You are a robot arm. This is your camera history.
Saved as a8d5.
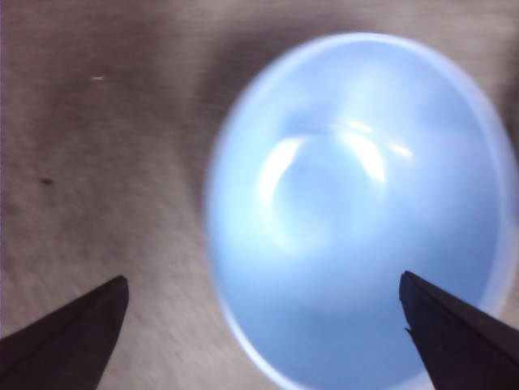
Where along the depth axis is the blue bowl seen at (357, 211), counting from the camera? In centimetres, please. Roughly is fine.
~20 cm.
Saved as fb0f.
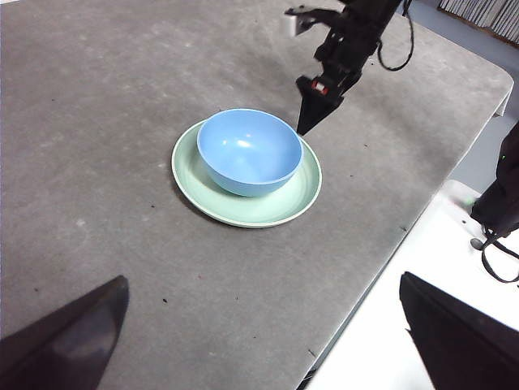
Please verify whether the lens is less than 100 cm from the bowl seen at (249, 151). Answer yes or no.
Yes.
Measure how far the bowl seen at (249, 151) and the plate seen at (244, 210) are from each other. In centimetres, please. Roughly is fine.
~10 cm.
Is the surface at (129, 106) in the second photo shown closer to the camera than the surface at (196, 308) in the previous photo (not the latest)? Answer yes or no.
No.
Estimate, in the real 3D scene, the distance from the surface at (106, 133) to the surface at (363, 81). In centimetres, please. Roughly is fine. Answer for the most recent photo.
~48 cm.
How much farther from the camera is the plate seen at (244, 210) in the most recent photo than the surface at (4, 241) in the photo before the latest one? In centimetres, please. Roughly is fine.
32 cm.
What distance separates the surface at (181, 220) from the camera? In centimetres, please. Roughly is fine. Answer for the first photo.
~17 cm.
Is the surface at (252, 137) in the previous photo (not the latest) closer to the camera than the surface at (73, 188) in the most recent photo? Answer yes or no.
Yes.
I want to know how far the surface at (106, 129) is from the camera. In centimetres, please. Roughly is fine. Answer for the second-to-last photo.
~16 cm.
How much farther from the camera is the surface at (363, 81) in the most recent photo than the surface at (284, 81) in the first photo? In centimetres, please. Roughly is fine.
57 cm.
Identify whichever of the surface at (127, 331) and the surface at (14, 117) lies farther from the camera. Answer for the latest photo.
The surface at (14, 117).
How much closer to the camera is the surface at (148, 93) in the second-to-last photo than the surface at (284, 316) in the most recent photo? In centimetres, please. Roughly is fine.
23 cm.
